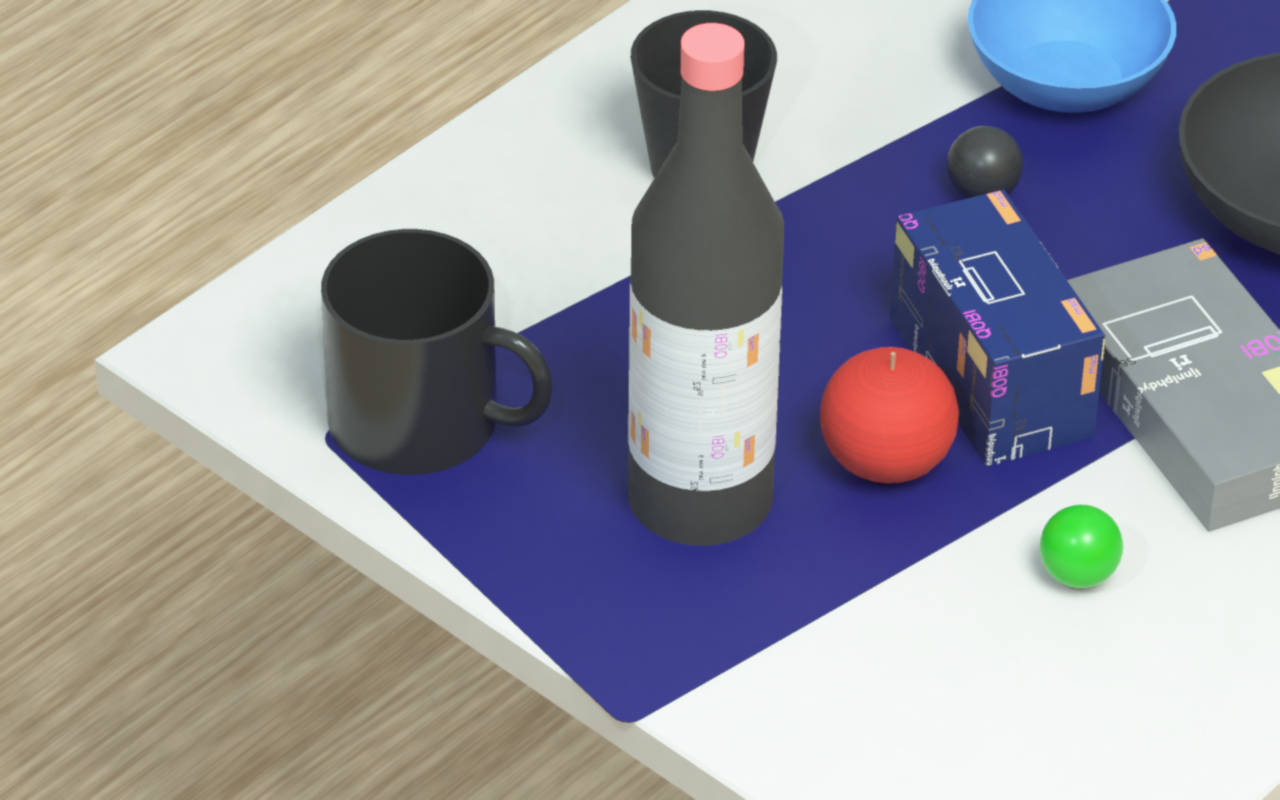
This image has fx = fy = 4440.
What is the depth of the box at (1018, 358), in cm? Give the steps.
Real span: about 14.8 cm
Endpoints: (922, 210), (1072, 442)
Apparent span = sqrt((1072 - 922)^2 + (442 - 210)^2) = 276 px
Distance = focal length * real span / apparent span = 4440 * 14.8 / 276 = 238.1 cm
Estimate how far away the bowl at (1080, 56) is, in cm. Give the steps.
Real span: about 11.3 cm
Endpoints: (979, 56), (1167, 56)
Apparent span = 1167 - 979 = 188 px
Distance = focal length * real span / apparent span = 4440 * 11.3 / 188 = 266.9 cm
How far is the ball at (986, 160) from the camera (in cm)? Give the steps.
Real span: about 4.2 cm
Endpoints: (947, 164), (1022, 158)
Apparent span = sqrt((1022 - 947)^2 + (164 - 158)^2) = 75 px
Distance = focal length * real span / apparent span = 4440 * 4.2 / 75 = 248.6 cm
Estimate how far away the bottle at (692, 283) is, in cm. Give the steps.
Real span: about 7.5 cm
Endpoints: (630, 283), (781, 285)
Apparent span = sqrt((781 - 630)^2 + (285 - 283)^2) = 151 px
Distance = focal length * real span / apparent span = 4440 * 7.5 / 151 = 220.5 cm
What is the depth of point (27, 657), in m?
3.21
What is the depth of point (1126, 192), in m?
2.51
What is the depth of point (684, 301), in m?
2.19
